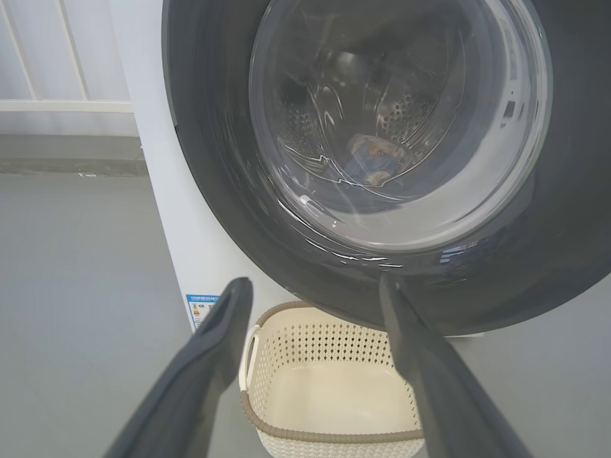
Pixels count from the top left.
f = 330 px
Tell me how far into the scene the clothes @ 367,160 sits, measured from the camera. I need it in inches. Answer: 18.0 in
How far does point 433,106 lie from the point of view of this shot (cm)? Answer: 41.8 cm
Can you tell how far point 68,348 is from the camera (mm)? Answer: 542 mm
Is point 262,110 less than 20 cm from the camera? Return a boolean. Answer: false
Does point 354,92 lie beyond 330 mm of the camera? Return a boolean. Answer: true
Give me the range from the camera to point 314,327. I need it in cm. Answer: 54.1 cm
